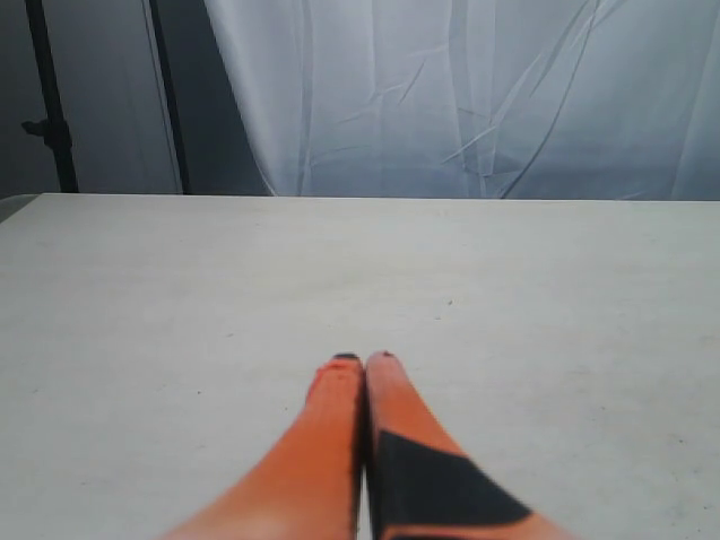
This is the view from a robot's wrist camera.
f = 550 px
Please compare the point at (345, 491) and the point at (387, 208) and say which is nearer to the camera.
point at (345, 491)

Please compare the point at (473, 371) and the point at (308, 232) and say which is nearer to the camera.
point at (473, 371)

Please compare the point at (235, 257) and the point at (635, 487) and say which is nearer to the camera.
point at (635, 487)

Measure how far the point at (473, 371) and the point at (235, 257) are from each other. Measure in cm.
27.3

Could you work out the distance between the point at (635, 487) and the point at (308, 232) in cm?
39.5

